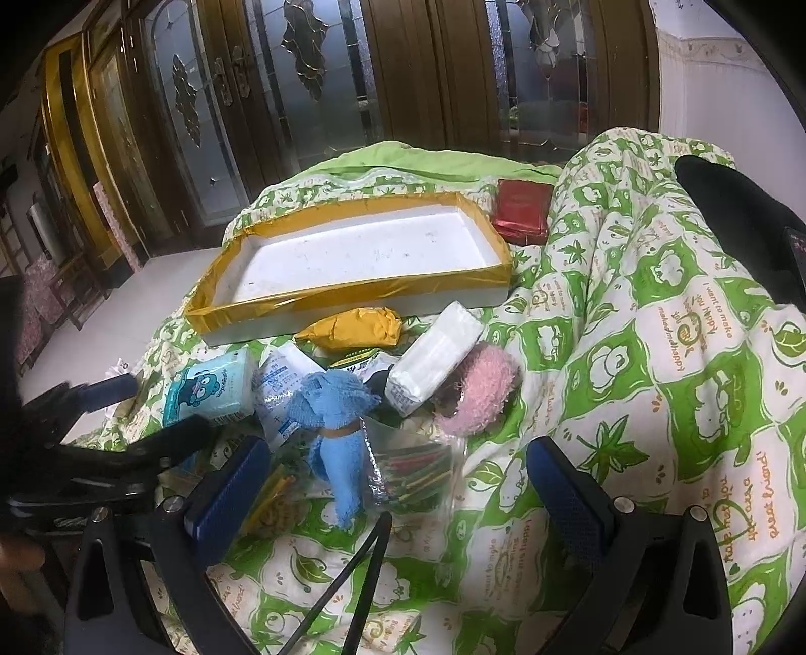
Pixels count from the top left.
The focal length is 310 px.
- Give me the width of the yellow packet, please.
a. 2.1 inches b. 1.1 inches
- b
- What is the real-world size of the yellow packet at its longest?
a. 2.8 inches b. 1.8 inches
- a
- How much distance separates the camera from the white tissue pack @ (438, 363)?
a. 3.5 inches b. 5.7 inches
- b
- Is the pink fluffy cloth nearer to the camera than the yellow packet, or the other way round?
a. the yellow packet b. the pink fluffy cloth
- b
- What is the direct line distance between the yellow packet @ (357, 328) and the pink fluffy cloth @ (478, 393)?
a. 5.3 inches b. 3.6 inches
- b
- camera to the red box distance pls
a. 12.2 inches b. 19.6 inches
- a
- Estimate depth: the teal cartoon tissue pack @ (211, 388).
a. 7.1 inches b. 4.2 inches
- a
